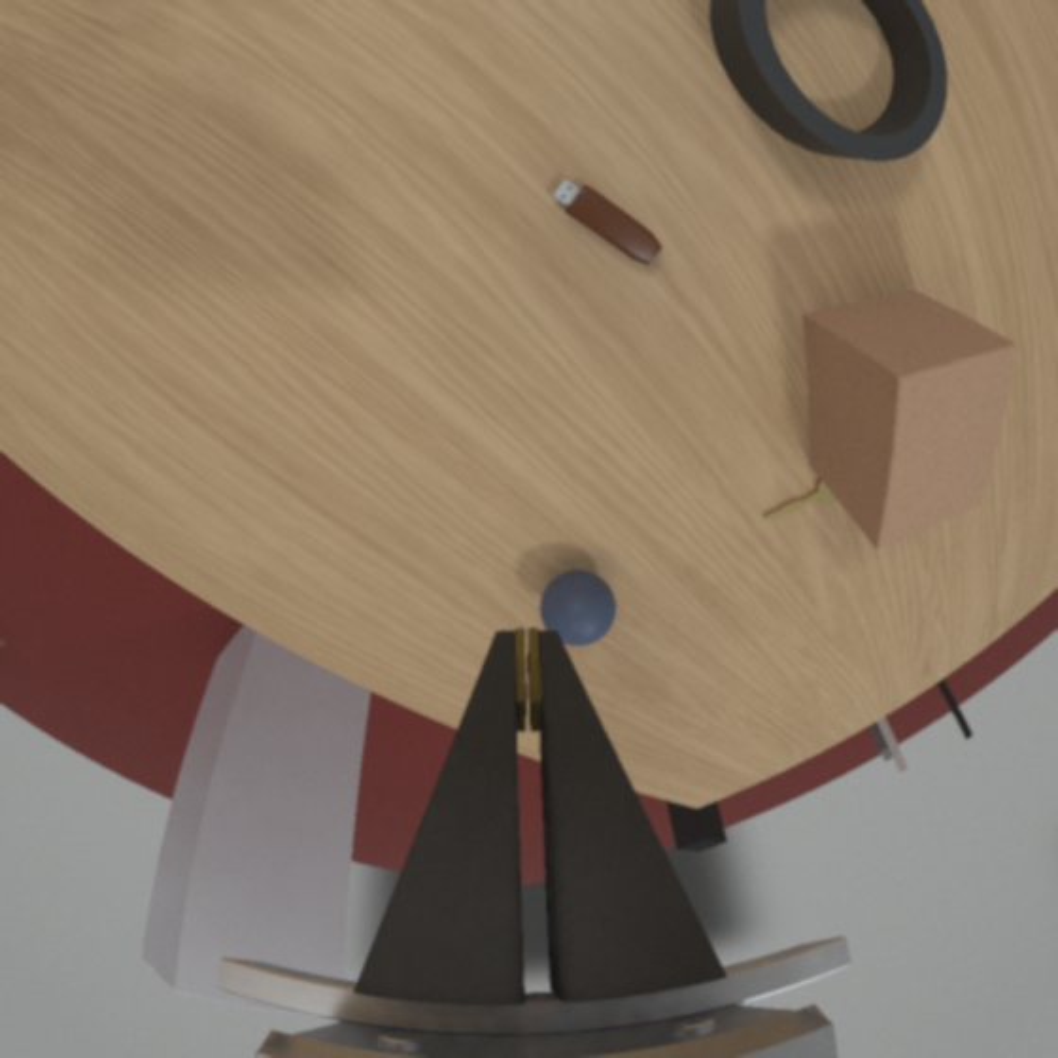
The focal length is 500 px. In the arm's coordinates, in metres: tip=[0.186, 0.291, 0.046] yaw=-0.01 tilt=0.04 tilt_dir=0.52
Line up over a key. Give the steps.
Key: at (803, 501)
Going straight down, the gripper lands at: (507, 400)
Error right in the image ~ 0.160 m
Error up in the image ~ -0.051 m
Image right, in the arm's axes = (cos(yaw), sin(yaw)) = (cos(-0.01), sin(-0.01)) = (1.000, -0.010)
Image up, in the arm's axes = (-sin(yaw), cos(yaw)) = (0.010, 1.000)
Move = error right * image right + error up * image up = 0.160 * (1.000, -0.010) + (-0.051) * (0.010, 1.000) = (0.159, -0.053) m
Target = tip + move = (0.186, 0.291) + (0.159, -0.053) = (0.345, 0.238) m
Length of the move = sqrt(0.159**2 + (-0.053)**2) = 0.168 m
Lined up before the move (within 0.02 m)? 0.168 >= 0.02, so no
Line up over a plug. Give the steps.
Plug: at (609, 221)
Going straight down, the gripper lands at: (507, 400)
Error right in the image ~ 0.034 m
Error up in the image ~ 0.074 m
Image right, in the arm's axes = (cos(yaw), sin(yaw)) = (cos(-0.01), sin(-0.01)) = (1.000, -0.010)
Image up, in the arm's axes = (-sin(yaw), cos(yaw)) = (0.010, 1.000)
Move = error right * image right + error up * image up = 0.034 * (1.000, -0.010) + 0.074 * (0.010, 1.000) = (0.035, 0.074) m
Target = tip + move = (0.186, 0.291) + (0.035, 0.074) = (0.221, 0.365) m
Length of the move = sqrt(0.035**2 + 0.074**2) = 0.082 m
Lined up before the move (within 0.02 m)? 0.082 >= 0.02, so no
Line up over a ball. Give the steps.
Ball: at (579, 607)
Going straight down, the gripper lands at: (507, 400)
Error right in the image ~ 0.033 m
Error up in the image ~ -0.092 m
Image right, in the arm's axes = (cos(yaw), sin(yaw)) = (cos(-0.01), sin(-0.01)) = (1.000, -0.010)
Image up, in the arm's axes = (-sin(yaw), cos(yaw)) = (0.010, 1.000)
Move = error right * image right + error up * image up = 0.033 * (1.000, -0.010) + (-0.092) * (0.010, 1.000) = (0.032, -0.092) m
Target = tip + move = (0.186, 0.291) + (0.032, -0.092) = (0.218, 0.199) m
Length of the move = sqrt(0.032**2 + (-0.092)**2) = 0.097 m
Lined up before the move (within 0.02 m)? 0.097 >= 0.02, so no
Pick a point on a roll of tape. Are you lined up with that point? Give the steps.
Roll of tape: at (809, 125)
Going straight down, the gripper lands at: (507, 400)
Error right in the image ~ 0.098 m
Error up in the image ~ 0.123 m
Image right, in the arm's axes = (cos(yaw), sin(yaw)) = (cos(-0.01), sin(-0.01)) = (1.000, -0.010)
Image up, in the arm's axes = (-sin(yaw), cos(yaw)) = (0.010, 1.000)
Move = error right * image right + error up * image up = 0.098 * (1.000, -0.010) + 0.123 * (0.010, 1.000) = (0.099, 0.122) m
Target = tip + move = (0.186, 0.291) + (0.099, 0.122) = (0.285, 0.413) m
Length of the move = sqrt(0.099**2 + 0.122**2) = 0.157 m
Lined up (within 0.02 m)? 0.157 >= 0.02, so no
